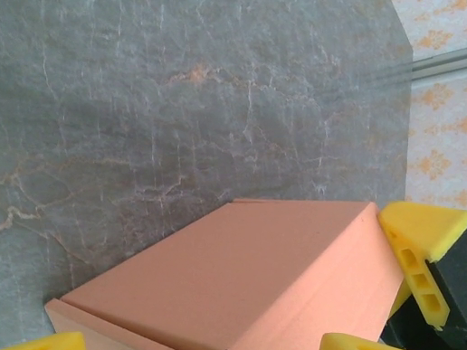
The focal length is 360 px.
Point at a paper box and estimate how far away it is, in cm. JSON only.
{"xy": [203, 329], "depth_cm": 11.5}
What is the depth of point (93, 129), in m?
0.186
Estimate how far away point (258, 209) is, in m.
0.229
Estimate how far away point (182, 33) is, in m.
0.232
